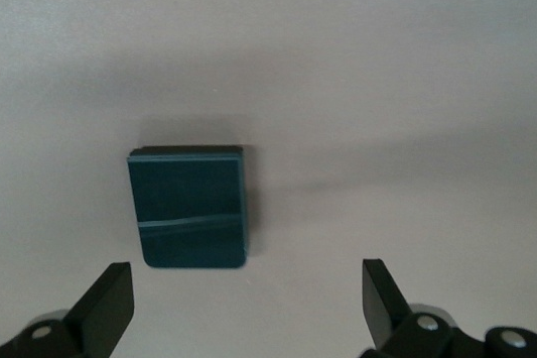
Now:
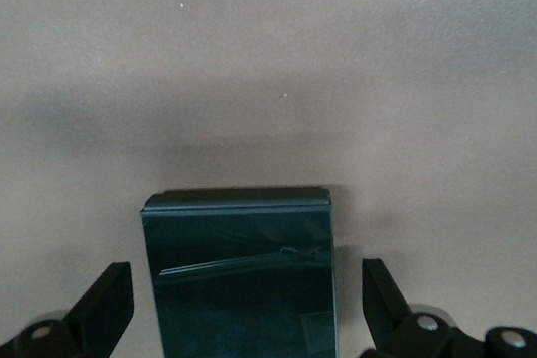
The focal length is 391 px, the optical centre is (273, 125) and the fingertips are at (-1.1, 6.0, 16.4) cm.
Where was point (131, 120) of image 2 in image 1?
[117, 89]
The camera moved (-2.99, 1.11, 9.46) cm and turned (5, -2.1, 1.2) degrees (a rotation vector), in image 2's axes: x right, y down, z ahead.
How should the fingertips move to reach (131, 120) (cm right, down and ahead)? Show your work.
Match in image 1: (117, 89)
Lens distortion: small
With the camera's turn undone = (117, 89) rotated by (-5, 2.1, -1.2) degrees = (134, 127)
Parallax in y = 127 - 120 = 7 px, too small to triangulate
Estimated depth ≈ 15.1 cm
Right of the camera = (x - centre x) * depth / focal length = (131 - 273) * 15.1 / 391 = -5.5 cm
Down from the camera = (y - centre y) * depth / focal length = (120 - 125) * 15.1 / 391 = -0.2 cm
Offset = (right, down, depth) - fingertips = (-5.5, -0.2, 15.1) - (-1.1, 6.0, 16.4) = (-4.4, -6.2, -1.3) cm
Between the fingers? no
